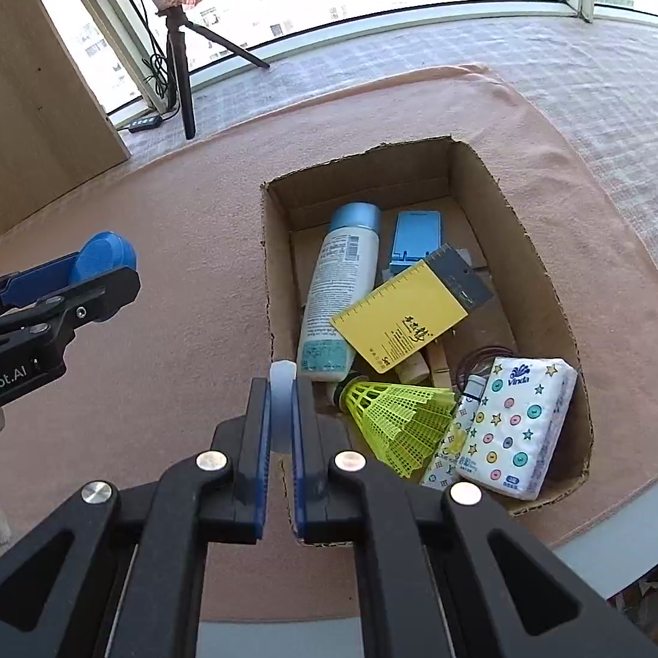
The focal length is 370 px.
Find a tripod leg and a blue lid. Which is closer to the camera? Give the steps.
Tripod leg: at (203, 31), depth ≈ 42.1 cm
Blue lid: at (360, 216), depth ≈ 27.0 cm
Compare the depths: 27.0 < 42.1
Closer to the camera: blue lid
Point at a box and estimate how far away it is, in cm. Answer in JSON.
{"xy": [440, 172], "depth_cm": 27.7}
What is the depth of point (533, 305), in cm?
19.5
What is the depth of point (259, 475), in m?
0.07
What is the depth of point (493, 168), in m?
0.30
